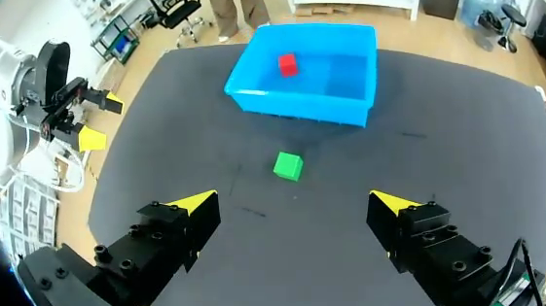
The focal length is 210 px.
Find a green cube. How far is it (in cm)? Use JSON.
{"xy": [288, 166], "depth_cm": 27.7}
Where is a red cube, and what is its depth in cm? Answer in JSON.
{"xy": [288, 67], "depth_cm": 36.7}
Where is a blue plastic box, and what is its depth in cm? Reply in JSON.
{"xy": [334, 85], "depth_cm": 35.6}
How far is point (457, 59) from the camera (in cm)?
113.1
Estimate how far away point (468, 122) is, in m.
0.27
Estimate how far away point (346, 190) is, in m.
0.27
